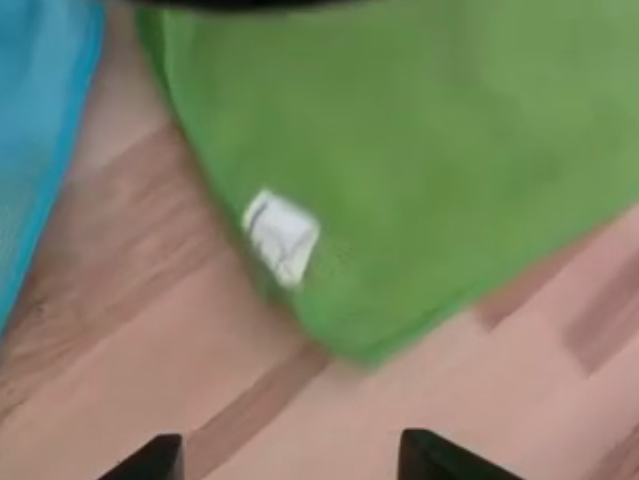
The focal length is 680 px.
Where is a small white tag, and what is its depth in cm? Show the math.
Location: (283, 229)
Endpoints: (244, 218), (308, 256)
Size in pixels = sqrt((308 - 244)**2 + (256 - 218)**2) = 74 px
True size ~ 2.6 cm
Distance = focal length * true size / size in pixels = 680 * 2.6 / 74 = 23.9 cm
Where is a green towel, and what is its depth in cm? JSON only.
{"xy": [451, 116], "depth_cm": 25.7}
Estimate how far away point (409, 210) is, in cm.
25.3
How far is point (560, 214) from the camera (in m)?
0.27
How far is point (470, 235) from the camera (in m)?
0.26
